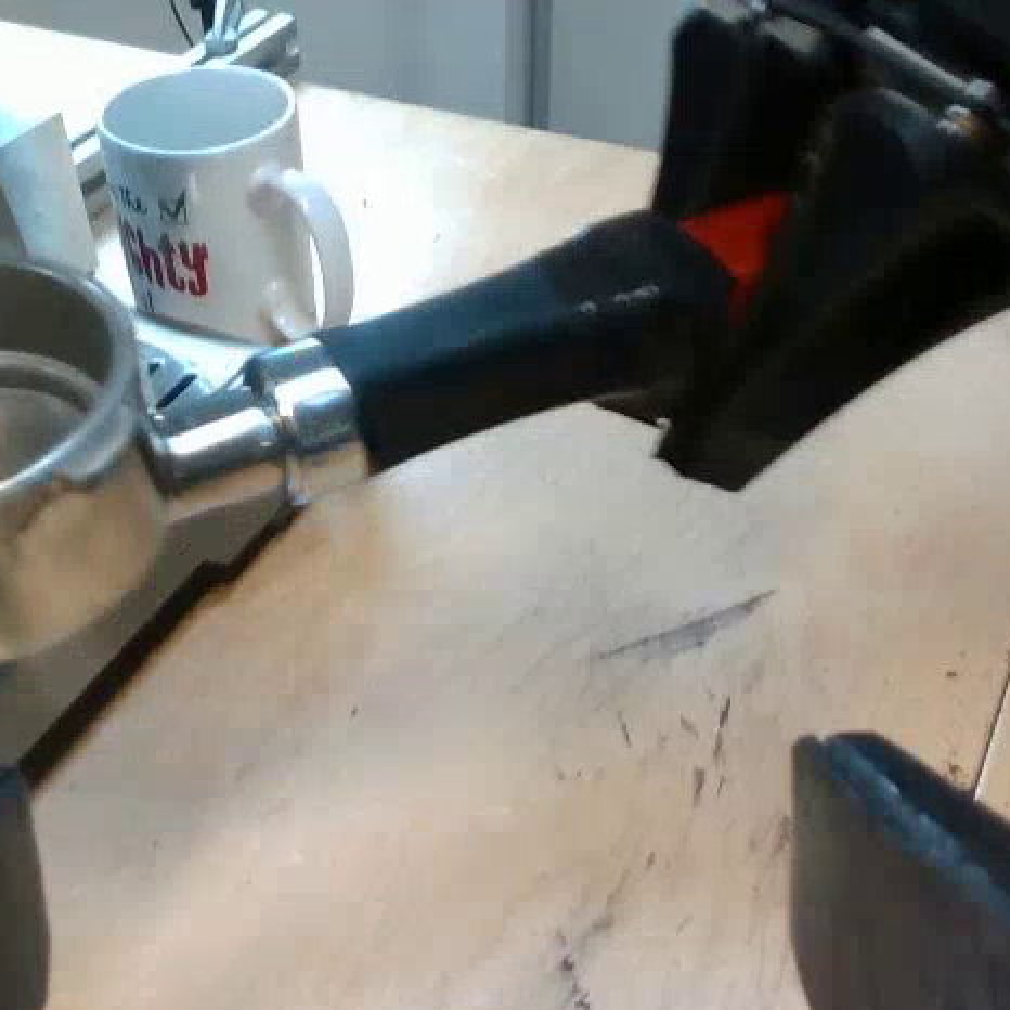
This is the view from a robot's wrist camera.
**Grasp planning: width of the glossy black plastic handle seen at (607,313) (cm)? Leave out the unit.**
2.5

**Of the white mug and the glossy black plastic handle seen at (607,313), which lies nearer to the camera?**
glossy black plastic handle

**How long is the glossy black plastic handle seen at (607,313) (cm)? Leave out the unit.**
6.7

